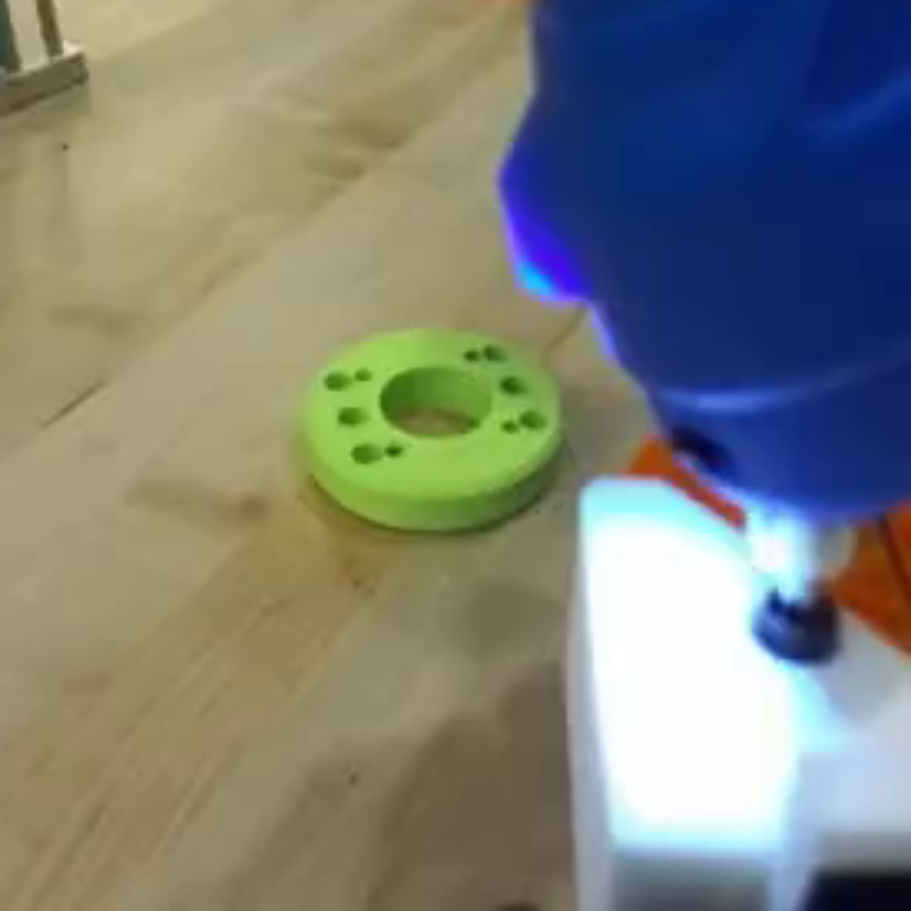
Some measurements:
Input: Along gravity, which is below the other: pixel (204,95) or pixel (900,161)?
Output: pixel (204,95)
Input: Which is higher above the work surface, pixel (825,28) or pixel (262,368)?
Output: pixel (825,28)
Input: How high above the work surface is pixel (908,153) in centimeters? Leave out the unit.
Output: 24.7
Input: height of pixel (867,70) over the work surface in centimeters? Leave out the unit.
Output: 25.3
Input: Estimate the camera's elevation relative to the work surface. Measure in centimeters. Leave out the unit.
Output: 28.5
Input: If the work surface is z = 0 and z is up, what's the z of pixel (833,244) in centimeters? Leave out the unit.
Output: 24.0
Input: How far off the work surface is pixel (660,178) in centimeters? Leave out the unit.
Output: 24.2
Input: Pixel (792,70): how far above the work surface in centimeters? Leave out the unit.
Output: 25.2
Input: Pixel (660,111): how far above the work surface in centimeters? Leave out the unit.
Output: 24.7
